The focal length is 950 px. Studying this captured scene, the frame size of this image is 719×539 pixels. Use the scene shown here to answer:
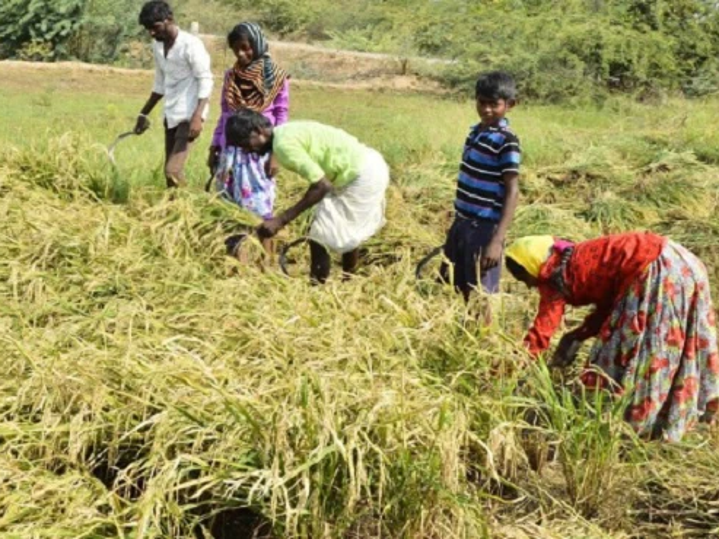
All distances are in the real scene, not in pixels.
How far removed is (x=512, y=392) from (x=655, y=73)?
1311 cm

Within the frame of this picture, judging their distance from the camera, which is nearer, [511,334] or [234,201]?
[511,334]

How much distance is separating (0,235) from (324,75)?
15536 millimetres

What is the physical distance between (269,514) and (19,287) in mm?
2216

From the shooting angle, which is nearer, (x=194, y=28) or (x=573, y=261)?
(x=573, y=261)

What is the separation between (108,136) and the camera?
9176mm

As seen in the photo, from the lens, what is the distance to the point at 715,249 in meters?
6.30

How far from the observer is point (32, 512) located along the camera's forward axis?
2643 millimetres

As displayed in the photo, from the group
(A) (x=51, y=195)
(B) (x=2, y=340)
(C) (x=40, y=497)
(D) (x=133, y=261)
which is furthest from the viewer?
(A) (x=51, y=195)

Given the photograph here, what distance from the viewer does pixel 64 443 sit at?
2.97 m

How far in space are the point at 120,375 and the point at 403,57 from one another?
1775 cm

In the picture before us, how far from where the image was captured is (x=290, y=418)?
9.02 ft

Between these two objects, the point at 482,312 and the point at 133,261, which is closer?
the point at 482,312

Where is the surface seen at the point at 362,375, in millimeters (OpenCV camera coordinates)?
(9, 349, 3147)

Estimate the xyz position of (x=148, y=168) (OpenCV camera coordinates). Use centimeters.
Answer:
(-151, -73, 675)

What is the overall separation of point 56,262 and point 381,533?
2.56m

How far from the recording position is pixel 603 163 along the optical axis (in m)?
8.22

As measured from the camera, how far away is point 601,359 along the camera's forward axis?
3.56 m

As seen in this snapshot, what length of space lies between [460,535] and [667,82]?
13750 mm

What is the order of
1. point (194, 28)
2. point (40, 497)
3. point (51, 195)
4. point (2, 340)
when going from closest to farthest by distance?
point (40, 497)
point (2, 340)
point (51, 195)
point (194, 28)

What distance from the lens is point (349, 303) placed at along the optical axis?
3767 mm

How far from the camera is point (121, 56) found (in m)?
20.5

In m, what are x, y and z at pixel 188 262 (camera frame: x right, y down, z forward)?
(-0.84, -0.03, 4.68)
